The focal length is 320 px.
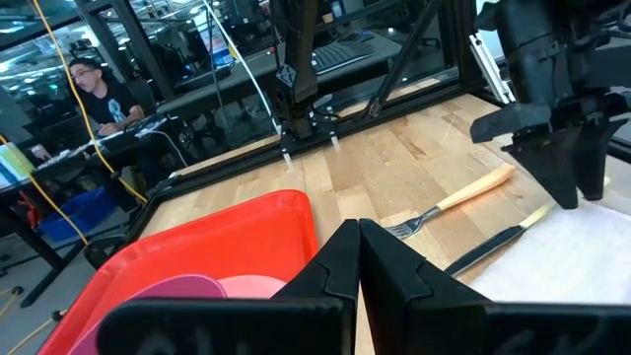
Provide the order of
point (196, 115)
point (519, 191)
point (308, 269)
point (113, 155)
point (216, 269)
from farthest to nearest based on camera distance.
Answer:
point (113, 155), point (196, 115), point (216, 269), point (519, 191), point (308, 269)

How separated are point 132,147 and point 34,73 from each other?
2.034 m

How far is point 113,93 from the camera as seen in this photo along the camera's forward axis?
2.534 meters

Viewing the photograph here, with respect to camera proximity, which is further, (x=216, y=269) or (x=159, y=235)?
(x=159, y=235)

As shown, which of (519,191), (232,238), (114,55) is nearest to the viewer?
(519,191)

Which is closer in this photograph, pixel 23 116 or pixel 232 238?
pixel 232 238

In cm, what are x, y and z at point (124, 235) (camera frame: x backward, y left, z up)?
(-57.6, 35.2, -9.9)

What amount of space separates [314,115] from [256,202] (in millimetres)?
261

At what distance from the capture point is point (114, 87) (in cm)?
256.5

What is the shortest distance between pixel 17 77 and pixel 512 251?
3.998 metres

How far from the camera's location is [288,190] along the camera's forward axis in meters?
0.510

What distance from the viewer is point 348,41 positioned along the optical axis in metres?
1.202

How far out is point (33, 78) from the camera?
2.879m

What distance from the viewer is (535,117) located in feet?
0.827

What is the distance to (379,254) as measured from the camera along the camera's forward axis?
0.079 meters

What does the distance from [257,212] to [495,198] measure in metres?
0.340

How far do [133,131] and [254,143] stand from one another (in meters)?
1.368

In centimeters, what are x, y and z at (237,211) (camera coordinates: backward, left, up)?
(-52.2, 13.3, -5.0)

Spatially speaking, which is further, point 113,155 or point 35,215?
point 35,215

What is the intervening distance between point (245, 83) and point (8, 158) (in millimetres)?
1736

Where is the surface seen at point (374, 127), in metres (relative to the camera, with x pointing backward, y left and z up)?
(-0.676, -0.117, 0.112)

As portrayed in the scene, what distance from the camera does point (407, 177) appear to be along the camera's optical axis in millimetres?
475

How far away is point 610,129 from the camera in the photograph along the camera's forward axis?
0.295 metres
